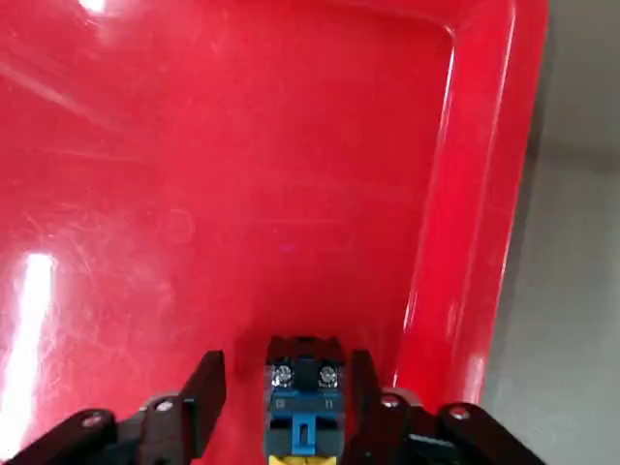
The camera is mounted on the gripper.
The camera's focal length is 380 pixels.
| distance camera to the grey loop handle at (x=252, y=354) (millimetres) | grey loop handle not found |
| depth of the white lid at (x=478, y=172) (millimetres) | not in frame |
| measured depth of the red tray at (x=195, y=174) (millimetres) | 165 |
